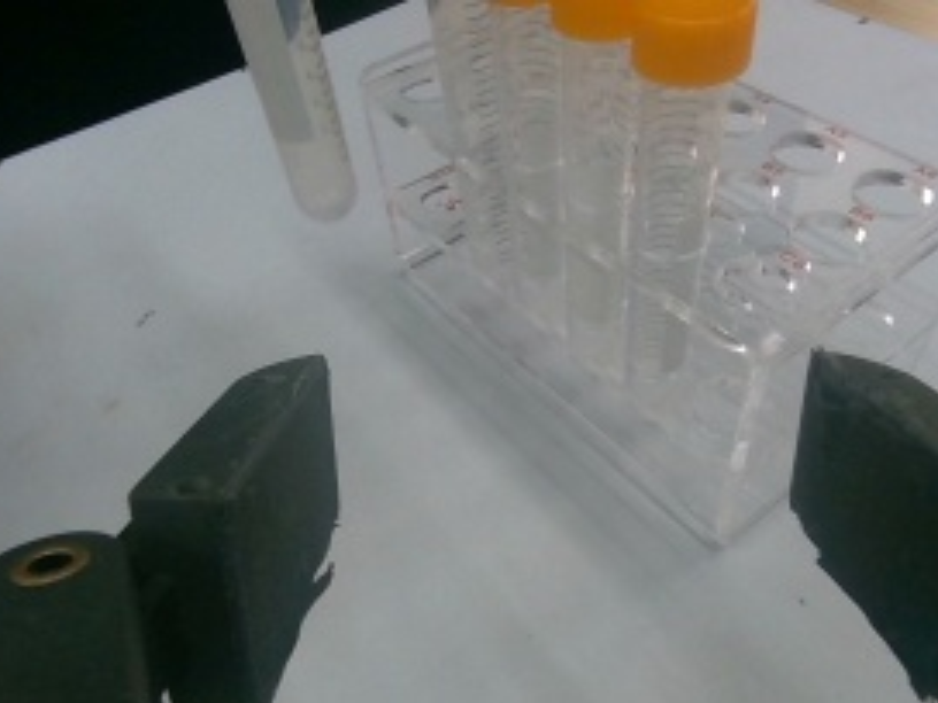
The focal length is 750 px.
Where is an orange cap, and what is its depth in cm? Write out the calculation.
Location: (687, 53)
Endpoints: (632, 43), (750, 43)
Apparent size = 750 − 632 = 118 px
Actual size ≈ 2.0 cm
Distance from the camera = focal length × actual size ÷ apparent size = 750 × 2.0 ÷ 118 = 12.7 cm
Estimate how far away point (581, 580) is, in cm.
19.3
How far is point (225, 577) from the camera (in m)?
0.071
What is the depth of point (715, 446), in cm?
19.9
